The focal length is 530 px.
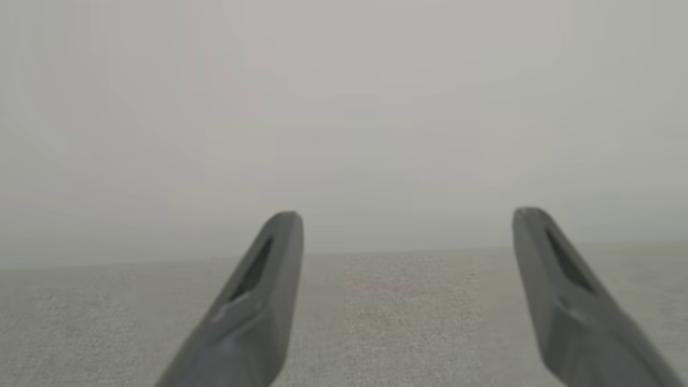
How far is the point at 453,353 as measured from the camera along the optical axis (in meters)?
0.310

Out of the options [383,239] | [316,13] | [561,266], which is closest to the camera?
[561,266]

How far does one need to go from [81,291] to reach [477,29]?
39.0 centimetres

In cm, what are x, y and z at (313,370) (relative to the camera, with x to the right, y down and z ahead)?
(-1.6, 9.5, 30.3)

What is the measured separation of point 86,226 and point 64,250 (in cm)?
3.2

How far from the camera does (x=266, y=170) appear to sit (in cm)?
52.8

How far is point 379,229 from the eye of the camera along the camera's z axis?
581 mm

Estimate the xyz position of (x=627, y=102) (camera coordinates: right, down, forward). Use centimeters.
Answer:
(31.8, -10.1, 55.4)

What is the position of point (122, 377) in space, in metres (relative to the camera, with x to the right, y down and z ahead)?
(-0.115, 0.096, 0.304)

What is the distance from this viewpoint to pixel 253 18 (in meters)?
0.461

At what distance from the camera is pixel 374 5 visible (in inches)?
18.47

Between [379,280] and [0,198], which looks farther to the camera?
[0,198]

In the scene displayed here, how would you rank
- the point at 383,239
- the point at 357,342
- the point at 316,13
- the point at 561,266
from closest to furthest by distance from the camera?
the point at 561,266, the point at 357,342, the point at 316,13, the point at 383,239

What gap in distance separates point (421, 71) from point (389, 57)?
0.115 ft

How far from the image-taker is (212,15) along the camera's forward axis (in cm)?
45.5

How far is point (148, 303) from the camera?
360 mm

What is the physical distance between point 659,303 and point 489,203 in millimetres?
259

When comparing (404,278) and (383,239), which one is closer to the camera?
(404,278)

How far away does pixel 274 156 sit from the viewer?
0.523 m

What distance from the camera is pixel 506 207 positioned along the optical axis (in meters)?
0.595

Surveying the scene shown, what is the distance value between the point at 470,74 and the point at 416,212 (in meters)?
0.162

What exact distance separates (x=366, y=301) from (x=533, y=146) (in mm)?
309
